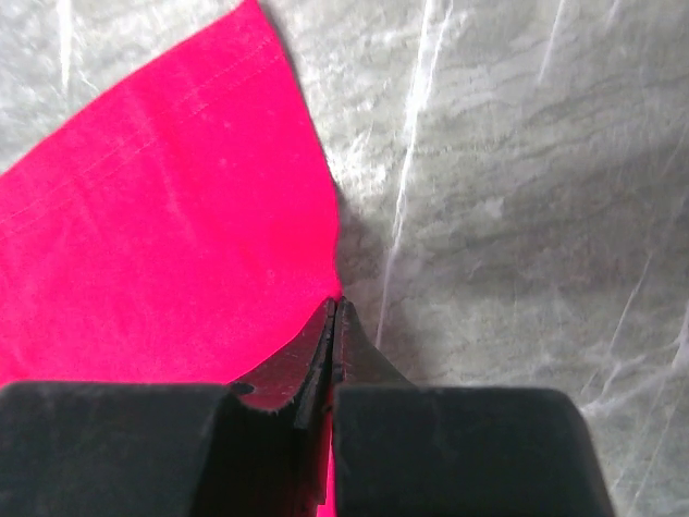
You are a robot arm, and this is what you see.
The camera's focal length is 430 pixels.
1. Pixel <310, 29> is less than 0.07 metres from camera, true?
no
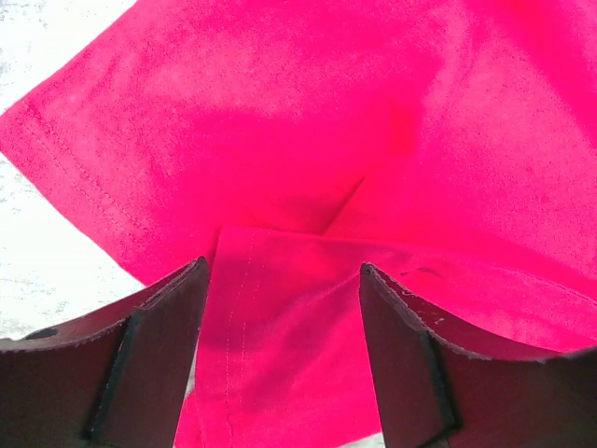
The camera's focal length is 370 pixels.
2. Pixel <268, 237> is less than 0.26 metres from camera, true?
yes
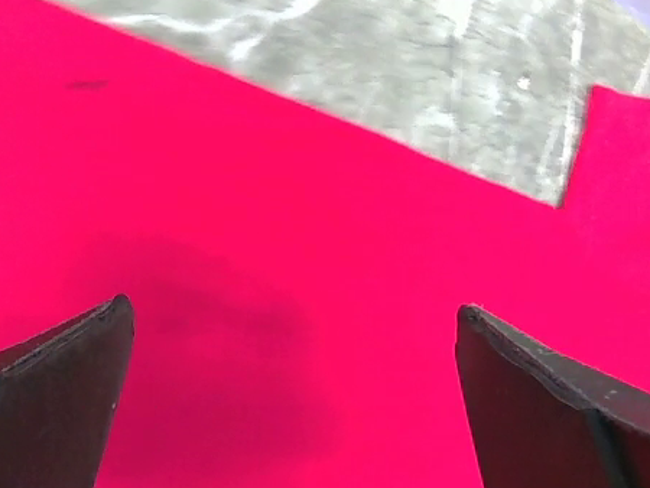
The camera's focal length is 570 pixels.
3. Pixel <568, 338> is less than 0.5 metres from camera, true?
yes
